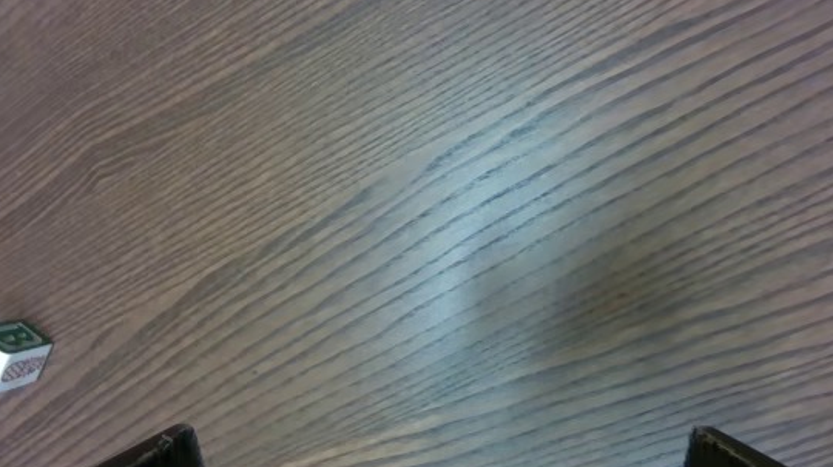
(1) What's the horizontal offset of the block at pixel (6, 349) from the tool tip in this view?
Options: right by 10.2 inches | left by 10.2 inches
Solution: left by 10.2 inches
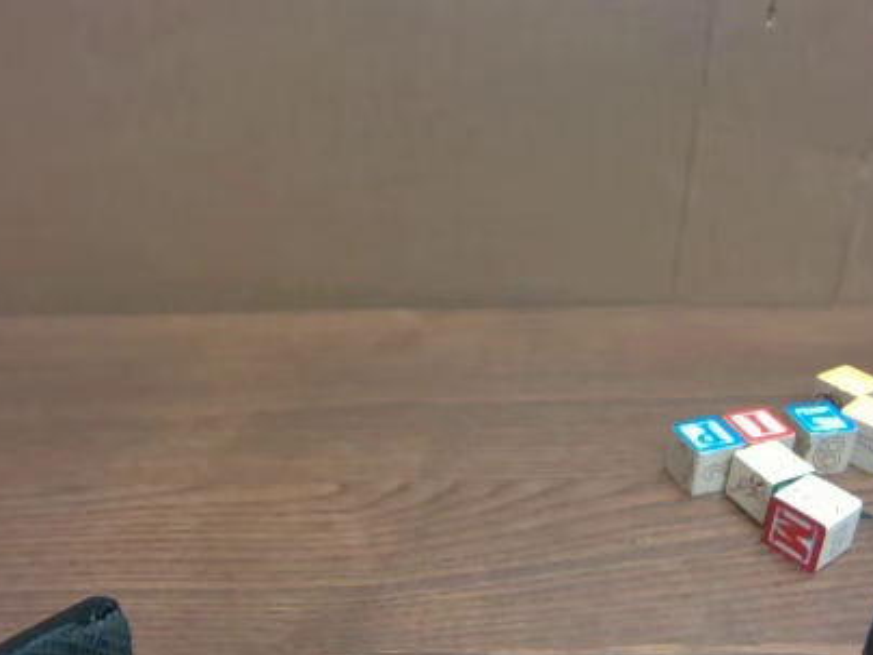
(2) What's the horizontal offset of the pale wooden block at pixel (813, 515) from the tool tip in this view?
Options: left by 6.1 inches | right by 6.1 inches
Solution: right by 6.1 inches
